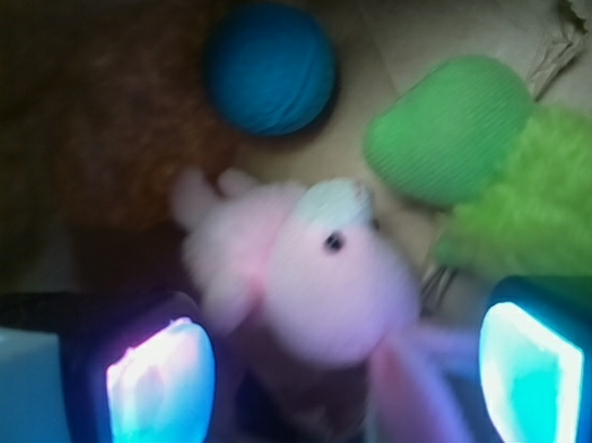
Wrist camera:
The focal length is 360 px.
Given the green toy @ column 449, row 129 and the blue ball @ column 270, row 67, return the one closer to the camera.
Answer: The green toy
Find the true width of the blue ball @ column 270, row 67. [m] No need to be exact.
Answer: ~0.04 meters
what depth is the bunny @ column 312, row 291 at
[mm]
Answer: ~76 millimeters
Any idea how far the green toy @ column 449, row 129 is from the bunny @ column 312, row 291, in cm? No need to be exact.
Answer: ~4 centimeters
